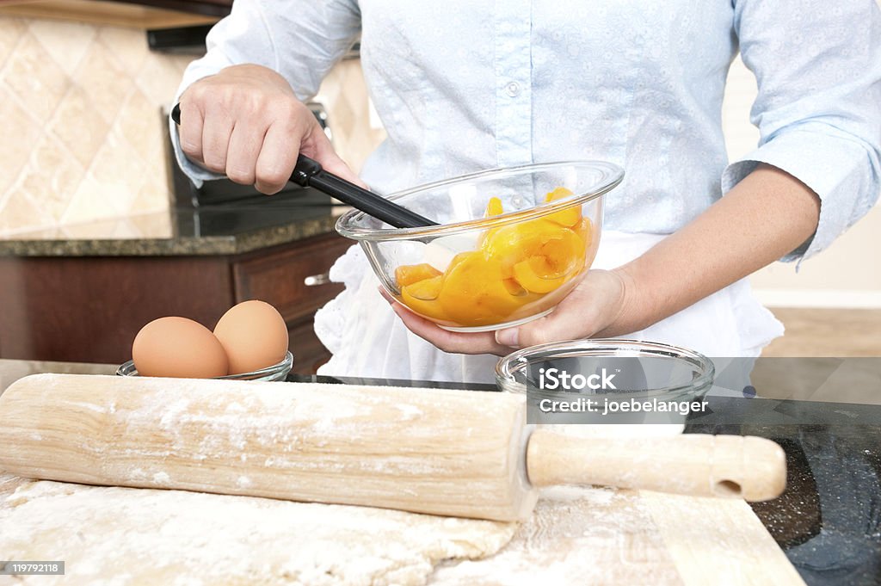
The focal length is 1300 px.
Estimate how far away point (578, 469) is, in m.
0.628
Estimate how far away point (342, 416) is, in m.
0.665
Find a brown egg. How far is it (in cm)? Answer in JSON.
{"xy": [178, 350], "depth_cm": 77.8}
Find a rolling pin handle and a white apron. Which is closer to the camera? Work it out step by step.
Rolling pin handle: at (662, 465), depth ≈ 61.0 cm
White apron: at (422, 360), depth ≈ 92.6 cm
Comparison: 61.0 < 92.6
Answer: rolling pin handle
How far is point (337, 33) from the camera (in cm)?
103.5
